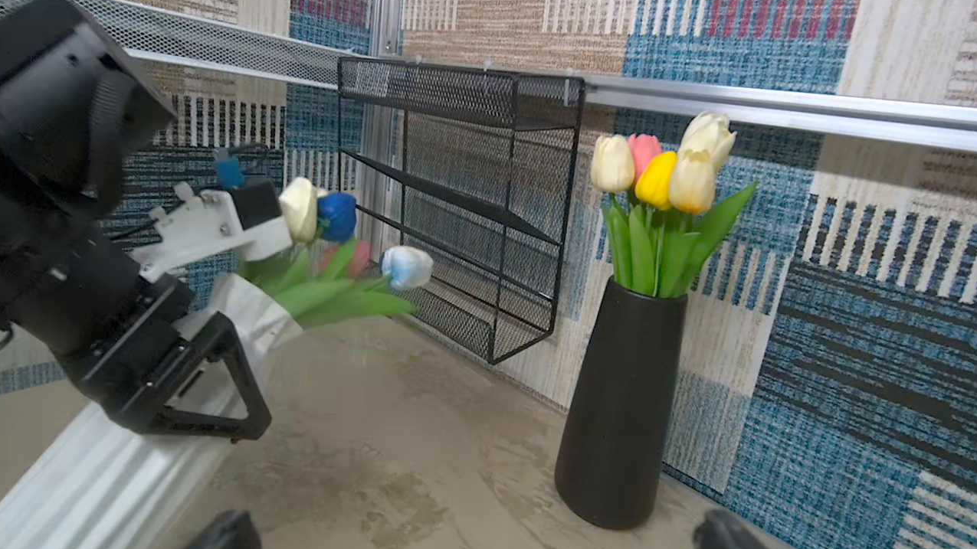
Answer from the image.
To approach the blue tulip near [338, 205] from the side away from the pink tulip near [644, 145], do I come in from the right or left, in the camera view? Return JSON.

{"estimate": "left"}

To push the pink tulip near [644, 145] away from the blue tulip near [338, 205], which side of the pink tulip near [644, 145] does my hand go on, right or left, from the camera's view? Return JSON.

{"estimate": "left"}

